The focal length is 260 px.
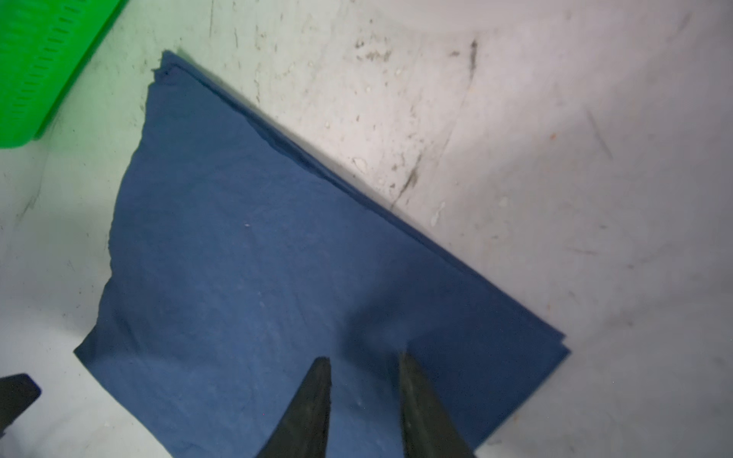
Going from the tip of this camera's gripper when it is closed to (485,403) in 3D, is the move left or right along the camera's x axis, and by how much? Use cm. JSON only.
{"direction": "right", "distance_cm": 4.2}

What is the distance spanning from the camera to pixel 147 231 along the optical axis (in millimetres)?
143

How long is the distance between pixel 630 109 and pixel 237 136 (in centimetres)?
13.3

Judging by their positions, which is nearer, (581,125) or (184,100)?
(581,125)

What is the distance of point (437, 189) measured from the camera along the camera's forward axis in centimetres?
8.7

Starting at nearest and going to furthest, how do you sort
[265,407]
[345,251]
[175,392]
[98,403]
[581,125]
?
[581,125]
[345,251]
[265,407]
[175,392]
[98,403]

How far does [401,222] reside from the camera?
9.1cm

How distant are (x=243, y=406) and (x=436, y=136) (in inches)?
5.74

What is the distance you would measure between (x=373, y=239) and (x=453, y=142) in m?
0.04

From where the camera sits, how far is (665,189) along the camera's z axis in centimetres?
6.6

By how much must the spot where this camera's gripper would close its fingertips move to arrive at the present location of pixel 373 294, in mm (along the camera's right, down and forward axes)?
(5, -26, 1)

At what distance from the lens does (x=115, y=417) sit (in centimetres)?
18.8

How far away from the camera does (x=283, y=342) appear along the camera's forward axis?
11.4cm

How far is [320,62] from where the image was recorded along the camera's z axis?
0.10 m

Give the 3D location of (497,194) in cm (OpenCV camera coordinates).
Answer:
(4.2, -0.8, 8.0)

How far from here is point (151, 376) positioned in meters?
0.16

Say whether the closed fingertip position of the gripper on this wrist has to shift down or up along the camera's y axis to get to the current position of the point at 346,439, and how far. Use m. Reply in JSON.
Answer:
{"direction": "down", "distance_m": 0.033}

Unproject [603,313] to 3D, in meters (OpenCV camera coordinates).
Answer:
(0.068, 0.024, 0.073)

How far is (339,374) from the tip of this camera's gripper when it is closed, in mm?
15

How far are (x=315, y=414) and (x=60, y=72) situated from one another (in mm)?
229

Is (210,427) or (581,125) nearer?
(581,125)

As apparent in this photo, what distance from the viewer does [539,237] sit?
0.08 metres

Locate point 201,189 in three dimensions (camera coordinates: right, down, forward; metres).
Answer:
(-0.078, -0.015, 0.124)

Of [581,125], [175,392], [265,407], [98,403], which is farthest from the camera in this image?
[98,403]

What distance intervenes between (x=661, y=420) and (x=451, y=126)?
0.317ft

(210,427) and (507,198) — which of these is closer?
(507,198)
